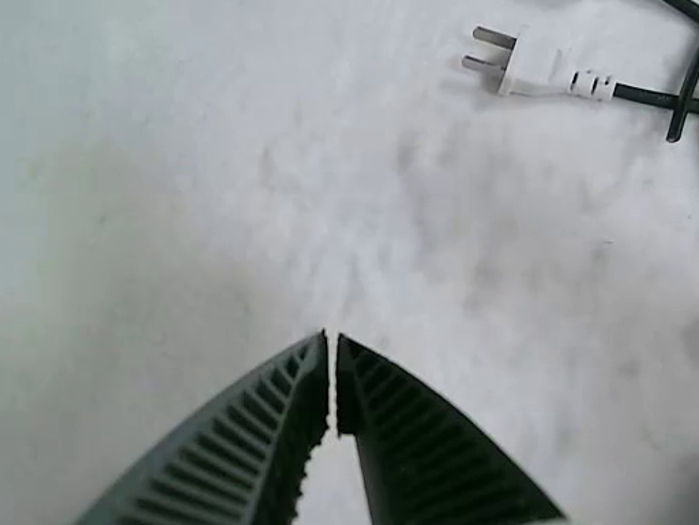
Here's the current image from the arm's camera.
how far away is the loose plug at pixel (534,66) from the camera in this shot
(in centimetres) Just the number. 20.6
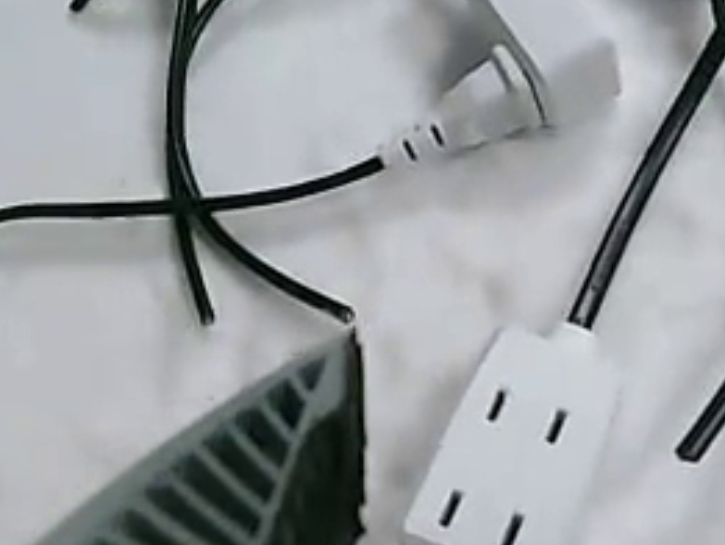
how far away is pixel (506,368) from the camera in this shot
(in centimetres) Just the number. 25.2
